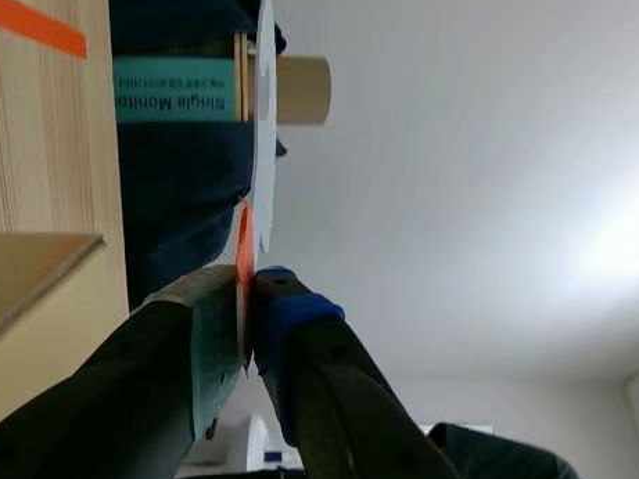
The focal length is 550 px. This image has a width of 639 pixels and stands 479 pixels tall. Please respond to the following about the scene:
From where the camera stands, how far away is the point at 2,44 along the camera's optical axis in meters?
0.309

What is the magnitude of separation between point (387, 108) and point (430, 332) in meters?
1.103

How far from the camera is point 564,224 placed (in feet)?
4.959

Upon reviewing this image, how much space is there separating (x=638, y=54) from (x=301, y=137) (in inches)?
27.29

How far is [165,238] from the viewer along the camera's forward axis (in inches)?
24.52

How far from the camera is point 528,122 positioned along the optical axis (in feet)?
3.994

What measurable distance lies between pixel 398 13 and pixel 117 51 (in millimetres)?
622

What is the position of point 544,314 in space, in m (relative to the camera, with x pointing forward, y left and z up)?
(1.917, -0.790, -0.268)

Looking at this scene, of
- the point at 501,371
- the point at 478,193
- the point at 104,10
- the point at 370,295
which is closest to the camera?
the point at 104,10

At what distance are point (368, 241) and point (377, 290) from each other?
271 millimetres

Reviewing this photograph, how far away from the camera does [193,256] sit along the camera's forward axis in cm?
67.3

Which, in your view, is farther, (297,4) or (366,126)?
(366,126)

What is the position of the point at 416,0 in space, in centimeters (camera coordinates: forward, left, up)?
(99.3, -17.2, 42.5)

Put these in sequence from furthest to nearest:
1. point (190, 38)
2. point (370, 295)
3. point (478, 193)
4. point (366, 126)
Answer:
1. point (370, 295)
2. point (478, 193)
3. point (366, 126)
4. point (190, 38)

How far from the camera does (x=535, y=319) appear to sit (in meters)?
1.937

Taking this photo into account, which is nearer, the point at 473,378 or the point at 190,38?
the point at 190,38

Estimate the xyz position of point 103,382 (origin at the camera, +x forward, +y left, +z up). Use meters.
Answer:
(0.074, 0.030, -0.020)

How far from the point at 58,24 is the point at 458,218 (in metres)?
1.245

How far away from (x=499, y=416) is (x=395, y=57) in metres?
1.811

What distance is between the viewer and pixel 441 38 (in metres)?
1.052

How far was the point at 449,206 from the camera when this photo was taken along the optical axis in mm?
1459

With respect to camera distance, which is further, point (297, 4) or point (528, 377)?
point (528, 377)

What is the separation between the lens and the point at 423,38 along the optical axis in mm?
1052
